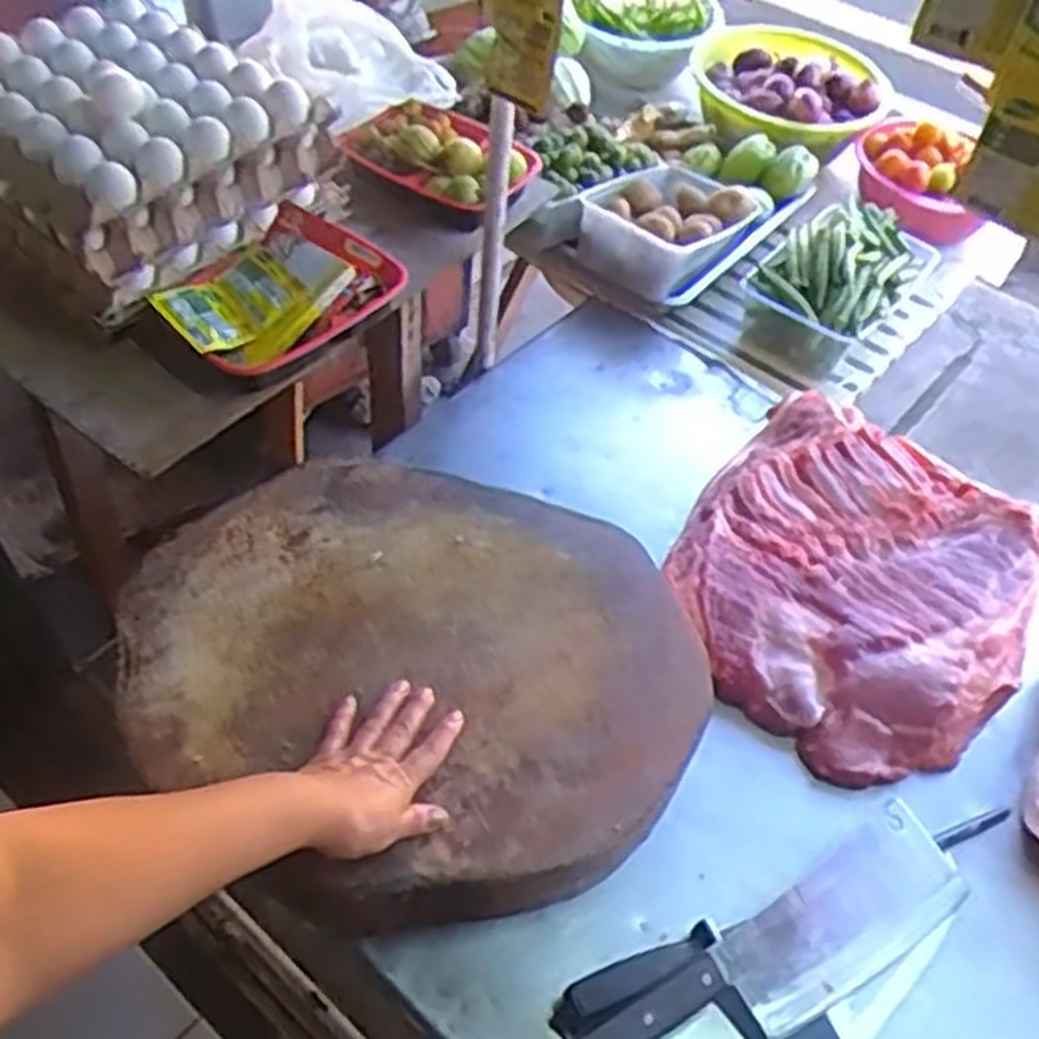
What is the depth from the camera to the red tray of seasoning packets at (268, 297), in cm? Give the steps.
Edges: (168, 370), (363, 236)
True size parallel to the image plane ≈ 22.1 cm
Size in pixels = √((363 - 168)² + (370 - 236)²) = 237 px
Focal length ≈ 1000 px
Distance from the camera = focal length × true size / size in pixels = 1000 × 22.1 / 237 = 93.2 cm
